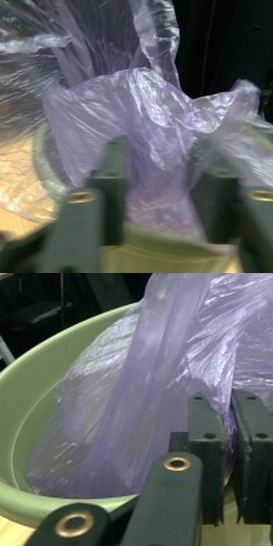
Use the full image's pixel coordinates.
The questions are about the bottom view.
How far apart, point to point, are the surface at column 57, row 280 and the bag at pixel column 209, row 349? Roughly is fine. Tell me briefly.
2170 mm or so.
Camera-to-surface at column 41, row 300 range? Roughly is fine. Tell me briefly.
Roughly 2252 mm.
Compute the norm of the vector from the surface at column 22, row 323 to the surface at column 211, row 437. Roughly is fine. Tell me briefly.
Close to 2040 mm.
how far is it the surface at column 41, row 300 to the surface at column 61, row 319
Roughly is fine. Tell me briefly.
About 358 mm, straight-line.
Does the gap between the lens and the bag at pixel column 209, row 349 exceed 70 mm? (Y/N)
Y
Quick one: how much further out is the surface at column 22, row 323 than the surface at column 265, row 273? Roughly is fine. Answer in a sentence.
The surface at column 22, row 323 is farther by 1822 mm.
